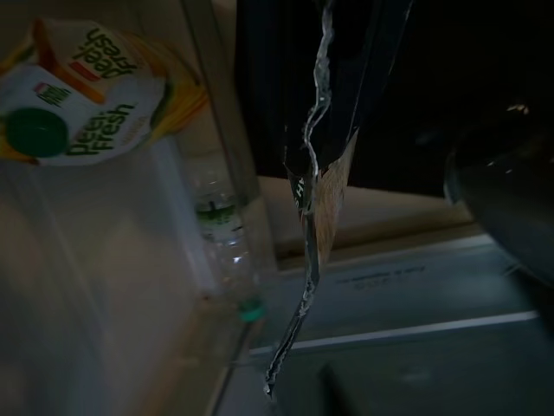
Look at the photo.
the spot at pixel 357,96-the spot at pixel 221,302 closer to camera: The spot at pixel 357,96.
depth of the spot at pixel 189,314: 43 cm.
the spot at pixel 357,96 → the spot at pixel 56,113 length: 19 cm.
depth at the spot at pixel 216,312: 45 cm.
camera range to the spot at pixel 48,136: 20 cm.
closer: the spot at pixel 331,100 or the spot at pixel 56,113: The spot at pixel 331,100.
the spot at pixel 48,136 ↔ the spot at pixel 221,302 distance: 31 cm.
